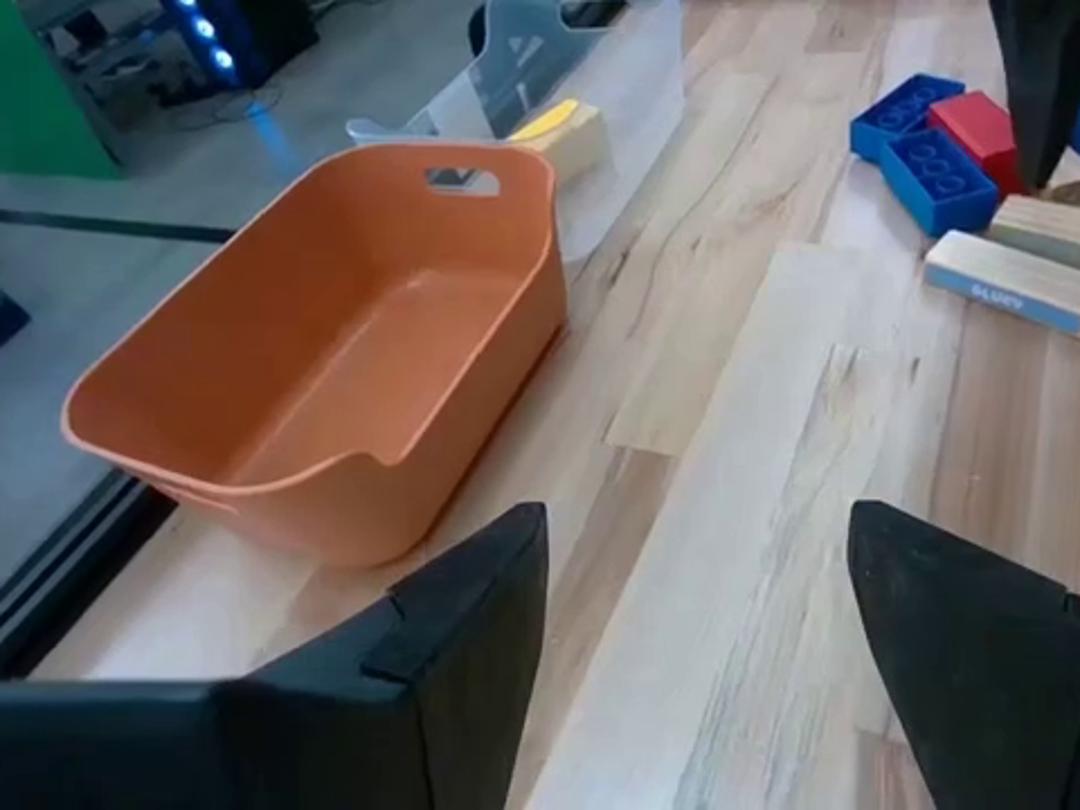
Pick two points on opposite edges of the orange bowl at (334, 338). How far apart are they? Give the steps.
True size ≈ 15.7 cm
Opposite edges: (225, 246), (500, 424)
Apparent size = √((500 - 225)² + (424 - 246)²) = 328 px
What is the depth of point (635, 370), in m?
0.346
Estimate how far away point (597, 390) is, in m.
0.343
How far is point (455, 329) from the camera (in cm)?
38.7
